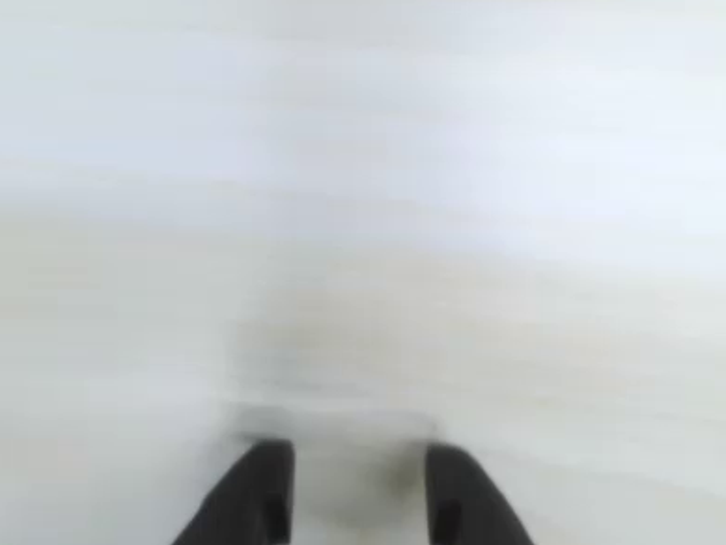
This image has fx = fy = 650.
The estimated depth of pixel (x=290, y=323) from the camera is 13 centimetres.
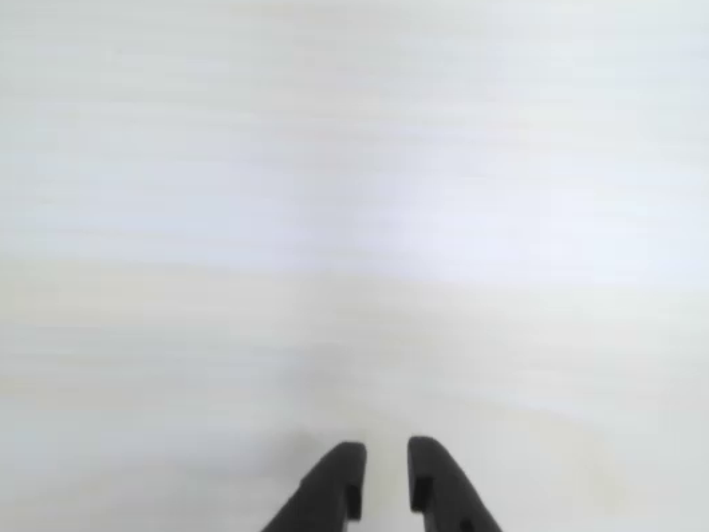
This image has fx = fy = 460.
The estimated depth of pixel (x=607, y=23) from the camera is 17 centimetres.
